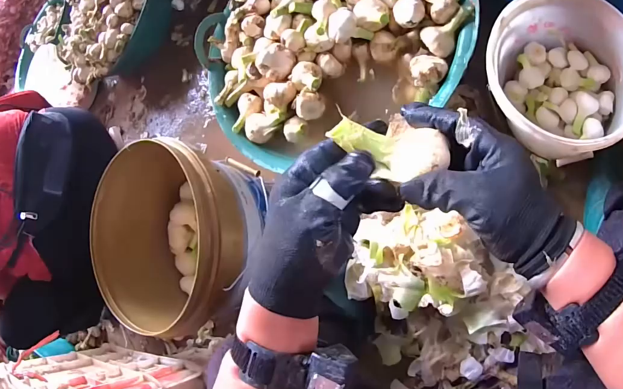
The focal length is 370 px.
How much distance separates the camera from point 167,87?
3.429ft

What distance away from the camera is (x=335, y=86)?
67.2 cm

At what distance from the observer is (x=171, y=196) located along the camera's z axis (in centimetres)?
69.7

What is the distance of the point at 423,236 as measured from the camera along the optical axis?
537 millimetres

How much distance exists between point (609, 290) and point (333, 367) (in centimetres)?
20.4

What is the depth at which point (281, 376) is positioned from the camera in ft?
0.887

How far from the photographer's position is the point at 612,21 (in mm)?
376

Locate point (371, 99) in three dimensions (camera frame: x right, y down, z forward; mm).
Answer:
(107, -171, 648)

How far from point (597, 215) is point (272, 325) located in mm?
538

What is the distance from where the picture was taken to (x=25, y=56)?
1251 mm

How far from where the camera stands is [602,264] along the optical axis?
18.3 cm

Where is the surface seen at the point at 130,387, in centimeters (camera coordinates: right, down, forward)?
(-27.0, 27.3, 43.5)

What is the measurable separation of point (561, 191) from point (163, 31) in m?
1.200

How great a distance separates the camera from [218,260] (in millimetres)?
482

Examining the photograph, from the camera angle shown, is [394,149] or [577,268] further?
[394,149]

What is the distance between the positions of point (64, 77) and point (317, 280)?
123.9 centimetres

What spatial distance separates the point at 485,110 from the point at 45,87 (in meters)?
1.328

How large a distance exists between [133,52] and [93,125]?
0.524m

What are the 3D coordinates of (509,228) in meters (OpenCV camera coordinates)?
(0.124, 0.022, 0.209)
